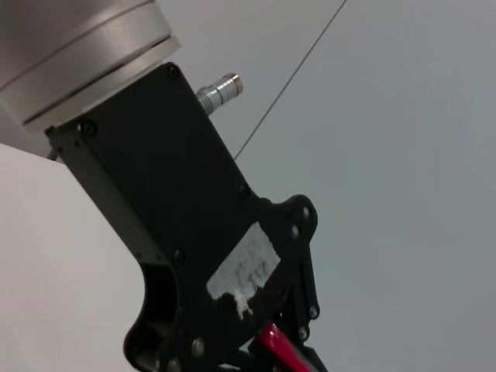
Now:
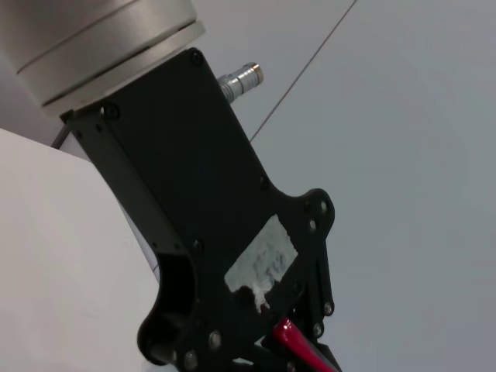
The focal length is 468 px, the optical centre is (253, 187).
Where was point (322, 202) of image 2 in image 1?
[305, 208]
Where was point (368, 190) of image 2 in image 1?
[361, 191]
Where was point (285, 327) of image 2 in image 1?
[270, 332]
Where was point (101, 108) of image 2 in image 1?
[78, 125]
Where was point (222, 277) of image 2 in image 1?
[204, 285]
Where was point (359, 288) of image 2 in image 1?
[355, 289]
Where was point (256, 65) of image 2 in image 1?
[236, 76]
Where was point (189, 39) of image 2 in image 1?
[165, 55]
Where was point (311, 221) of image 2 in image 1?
[294, 227]
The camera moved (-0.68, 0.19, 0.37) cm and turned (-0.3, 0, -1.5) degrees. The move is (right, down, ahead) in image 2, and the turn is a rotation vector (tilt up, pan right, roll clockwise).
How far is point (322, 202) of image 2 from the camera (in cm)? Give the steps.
Same point in image 1: (305, 208)
Lens distortion: small
Corrected for the turn = (305, 208) rotated by (0.3, 0, 1.5) degrees = (304, 207)
Parallax in x = 304 - 322 = -18 px
Pixels from centre = 304 - 253 = 51 px
Depth = (focal length * move right - pixels from centre * move ahead) / parallax = (468 * (-0.68) - 51 * 0.37) / (-18) = (-318.24 - 18.87) / (-18) = -337.11 / (-18) = 18.7 cm
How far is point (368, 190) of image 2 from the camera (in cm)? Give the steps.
Same point in image 1: (361, 191)
Lens distortion: small
Corrected for the turn = (361, 191) rotated by (0.3, 0, 1.5) degrees = (361, 191)
Parallax in x = 361 - 368 = -7 px, too small to triangulate
Depth: about 47.0 cm
